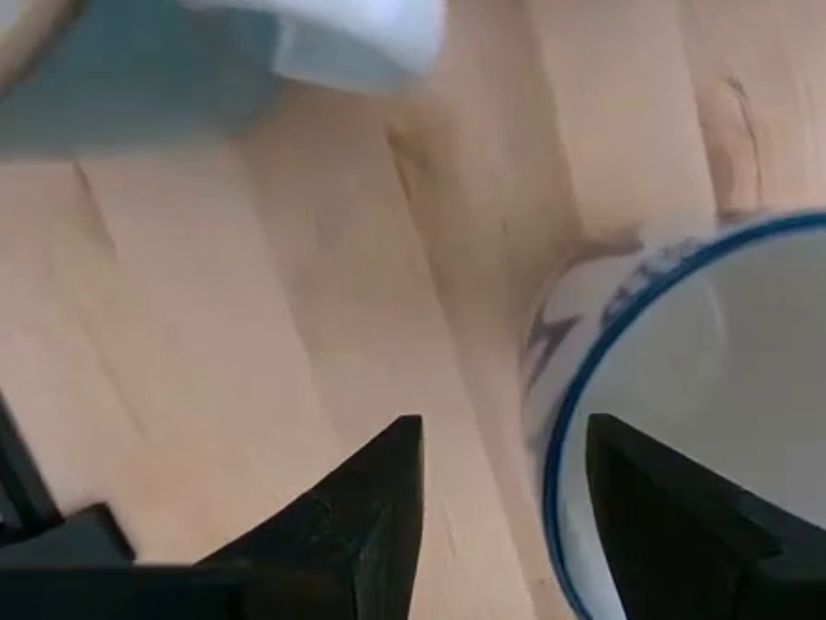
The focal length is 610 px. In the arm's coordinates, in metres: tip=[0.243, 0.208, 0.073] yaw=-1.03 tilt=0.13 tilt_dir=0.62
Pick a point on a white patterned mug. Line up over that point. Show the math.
White patterned mug: at (821, 345)
Spot straight below the gripper: (493, 331)
Gap right in the image ≈ 0.105 m
Gap up in the image ≈ -0.004 m
Image right, in the arm's axes = (cos(yaw), sin(yaw)) = (cos(-1.03), sin(-1.03)) = (0.515, -0.857)
Image up, in the arm's axes = (-sin(yaw), cos(yaw)) = (0.857, 0.515)
Move = gap right · image right + gap up · image up = 0.105 · (0.515, -0.857) + (-0.004) · (0.857, 0.515) = (0.051, -0.092) m
Target = tip + move = (0.243, 0.208) + (0.051, -0.092) = (0.294, 0.116) m
Length of the move = √(0.051² + (-0.092)²) = 0.105 m
Already lined up (within 0.02 m)? 0.105 ≥ 0.02, so no
